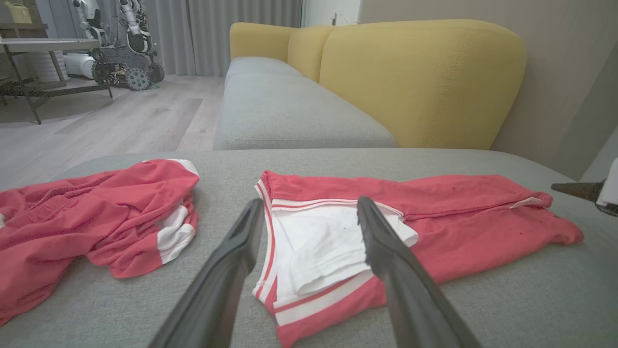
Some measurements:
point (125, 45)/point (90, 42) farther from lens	point (125, 45)
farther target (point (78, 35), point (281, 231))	point (78, 35)
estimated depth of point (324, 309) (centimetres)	19
